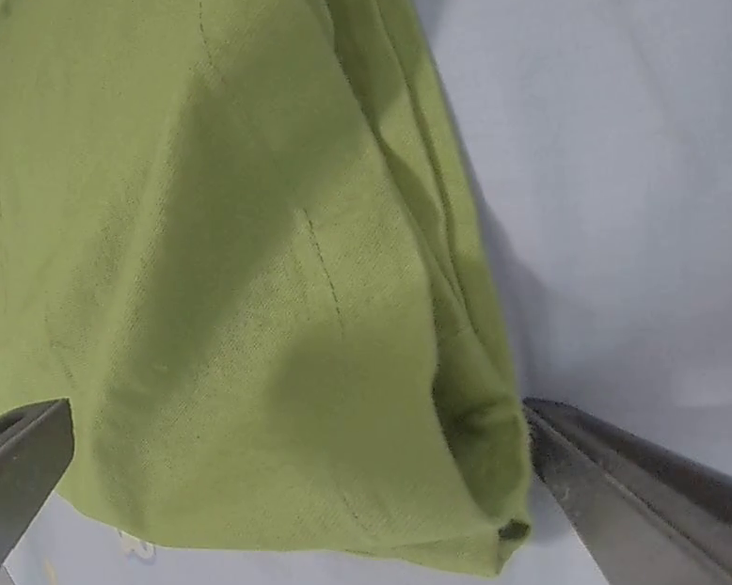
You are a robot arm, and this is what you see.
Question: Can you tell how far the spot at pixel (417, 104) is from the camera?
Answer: About 9 cm.

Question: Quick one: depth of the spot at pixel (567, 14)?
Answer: About 7 cm.

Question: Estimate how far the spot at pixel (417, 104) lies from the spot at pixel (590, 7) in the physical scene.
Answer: About 3 cm.

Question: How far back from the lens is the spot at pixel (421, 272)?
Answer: About 8 cm.

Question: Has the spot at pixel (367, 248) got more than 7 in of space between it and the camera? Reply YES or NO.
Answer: NO.

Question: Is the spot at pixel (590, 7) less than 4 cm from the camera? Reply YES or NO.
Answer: NO.

